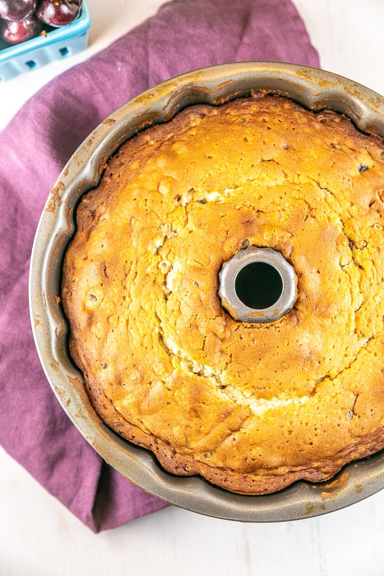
(1) What would you say the width of the pan center tube is? Reply in plain English.
Solution: I'd estimate 44 mm.
(2) How far does the pan center tube lie from the point of view of this shot? Reply in plain English.
Solution: I'd say 498 mm.
